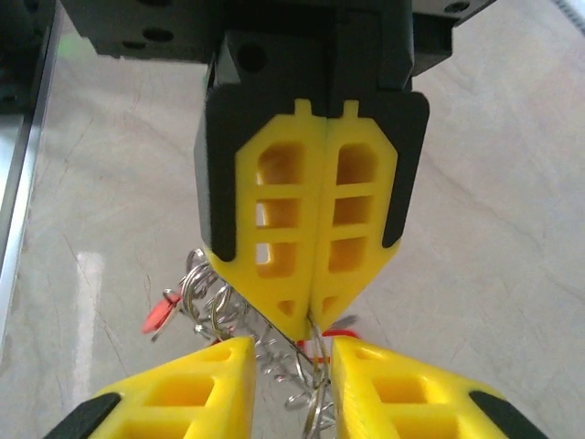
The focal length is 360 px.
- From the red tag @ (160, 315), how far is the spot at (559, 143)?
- Around 0.451 meters.
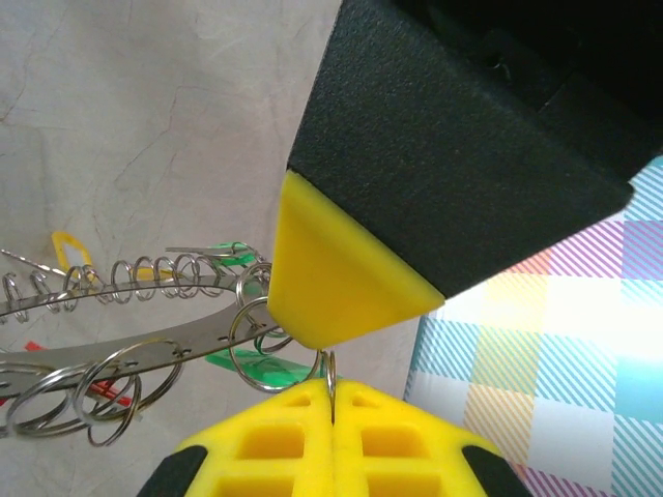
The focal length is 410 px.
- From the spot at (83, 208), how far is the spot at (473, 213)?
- Around 0.266 meters.
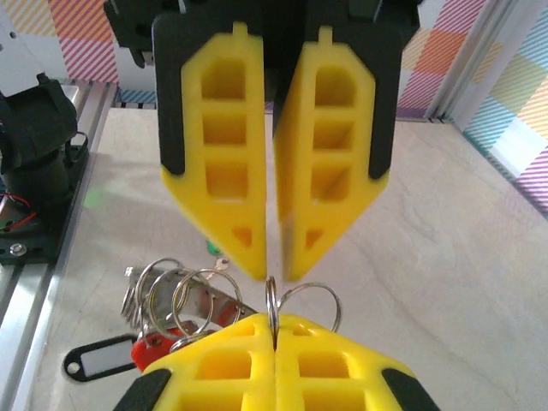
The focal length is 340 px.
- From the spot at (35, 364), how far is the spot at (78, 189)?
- Around 0.219 meters.
